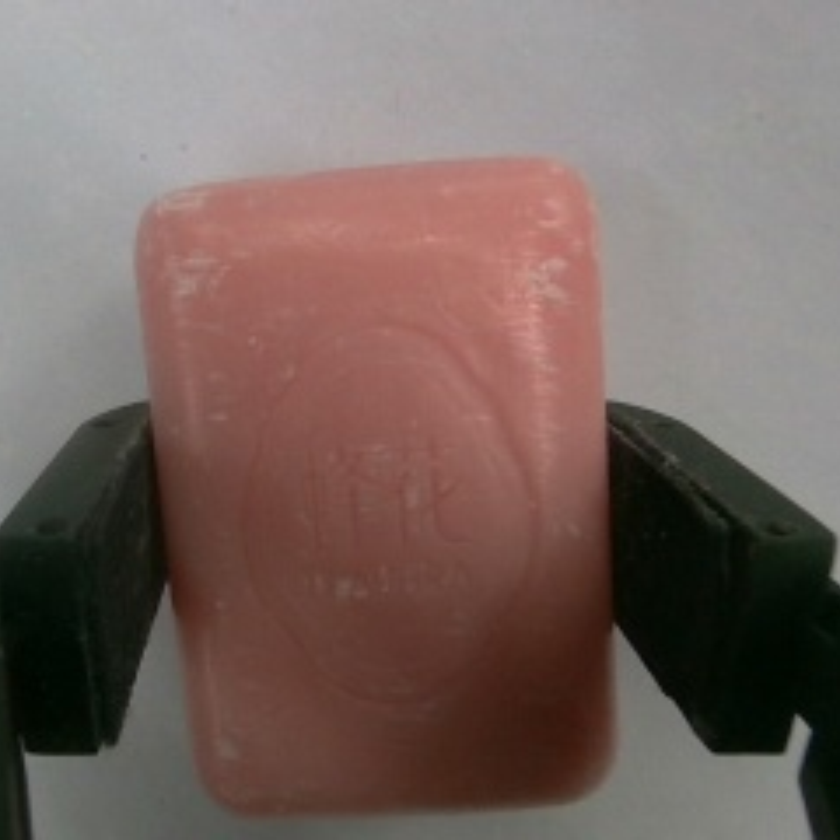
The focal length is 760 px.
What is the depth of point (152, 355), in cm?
7.8
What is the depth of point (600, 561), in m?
0.078
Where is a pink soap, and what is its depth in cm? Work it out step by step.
Pixel: (372, 299)
Endpoints: (164, 504), (604, 475)
Span in the image = sqrt((604 - 164)^2 + (504 - 475)^2) = 441 px
Physical span: about 4.5 cm
Depth = focal length * physical span / span in the image = 760 * 4.5 / 441 = 7.8 cm
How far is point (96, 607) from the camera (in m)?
0.066
